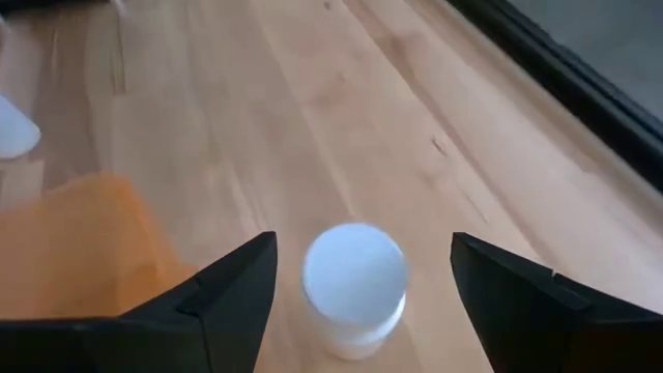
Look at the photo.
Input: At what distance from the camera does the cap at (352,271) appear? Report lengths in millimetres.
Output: 110
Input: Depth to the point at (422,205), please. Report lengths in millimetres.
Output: 204
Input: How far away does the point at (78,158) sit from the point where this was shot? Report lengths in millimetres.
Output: 230
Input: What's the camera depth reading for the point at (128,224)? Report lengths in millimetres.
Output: 201
